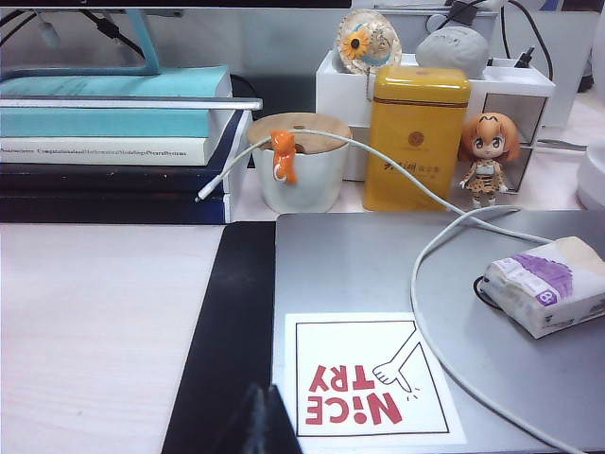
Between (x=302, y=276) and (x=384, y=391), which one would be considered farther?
(x=302, y=276)

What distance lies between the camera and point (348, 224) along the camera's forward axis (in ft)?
1.245

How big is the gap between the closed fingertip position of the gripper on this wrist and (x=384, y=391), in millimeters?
159

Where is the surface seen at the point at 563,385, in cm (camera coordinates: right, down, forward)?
(14.3, 8.9, 24.1)

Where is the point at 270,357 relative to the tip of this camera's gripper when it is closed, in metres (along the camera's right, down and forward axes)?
(-0.014, 0.043, 0.168)

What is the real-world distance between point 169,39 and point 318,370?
522 mm

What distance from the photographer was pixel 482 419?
0.731ft

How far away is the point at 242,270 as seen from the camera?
1.167 feet

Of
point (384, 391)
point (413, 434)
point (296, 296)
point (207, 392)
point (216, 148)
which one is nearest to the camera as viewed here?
point (413, 434)

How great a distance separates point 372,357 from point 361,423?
0.044 meters

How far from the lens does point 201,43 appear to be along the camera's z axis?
0.597 m

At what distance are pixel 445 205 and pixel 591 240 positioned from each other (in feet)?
0.391

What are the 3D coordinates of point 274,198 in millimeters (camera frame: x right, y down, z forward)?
(-33, -27, 428)

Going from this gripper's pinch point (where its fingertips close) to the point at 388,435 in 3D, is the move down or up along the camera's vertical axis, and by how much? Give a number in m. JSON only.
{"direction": "down", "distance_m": 0.067}

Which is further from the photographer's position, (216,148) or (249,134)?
(216,148)

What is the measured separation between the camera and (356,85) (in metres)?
0.443

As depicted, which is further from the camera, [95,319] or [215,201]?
[215,201]

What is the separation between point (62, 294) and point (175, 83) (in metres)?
0.268

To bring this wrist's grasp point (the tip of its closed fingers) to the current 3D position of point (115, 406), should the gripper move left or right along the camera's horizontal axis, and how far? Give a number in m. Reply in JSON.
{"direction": "left", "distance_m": 0.103}

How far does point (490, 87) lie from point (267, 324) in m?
0.313

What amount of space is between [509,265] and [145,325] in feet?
0.828

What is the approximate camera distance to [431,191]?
0.419m

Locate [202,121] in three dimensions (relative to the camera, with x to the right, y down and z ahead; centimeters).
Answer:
(-10.2, -10.1, 41.7)

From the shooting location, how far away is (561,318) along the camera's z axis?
265mm

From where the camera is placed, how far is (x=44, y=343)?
0.292 m

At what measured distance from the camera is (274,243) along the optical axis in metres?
0.390

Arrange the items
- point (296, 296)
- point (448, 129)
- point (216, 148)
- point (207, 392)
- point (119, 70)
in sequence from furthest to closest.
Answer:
point (119, 70) → point (216, 148) → point (448, 129) → point (296, 296) → point (207, 392)
